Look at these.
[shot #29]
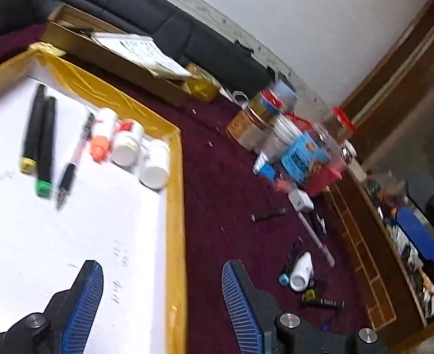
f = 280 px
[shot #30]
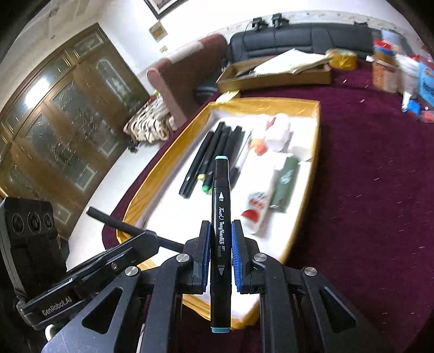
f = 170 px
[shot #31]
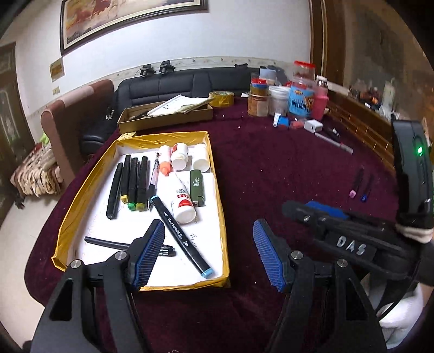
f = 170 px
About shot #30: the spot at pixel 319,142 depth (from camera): 197 mm
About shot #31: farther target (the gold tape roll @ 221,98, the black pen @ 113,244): the gold tape roll
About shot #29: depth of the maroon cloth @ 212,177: 443 mm
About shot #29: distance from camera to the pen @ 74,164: 247 mm
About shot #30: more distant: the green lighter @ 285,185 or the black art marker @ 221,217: the green lighter
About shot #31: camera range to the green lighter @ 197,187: 266 mm
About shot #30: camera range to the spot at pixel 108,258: 90 mm
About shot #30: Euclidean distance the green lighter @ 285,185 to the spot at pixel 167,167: 198 mm
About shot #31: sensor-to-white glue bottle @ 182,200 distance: 222 mm
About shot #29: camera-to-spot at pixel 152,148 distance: 318 mm
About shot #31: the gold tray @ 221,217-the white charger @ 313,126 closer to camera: the gold tray
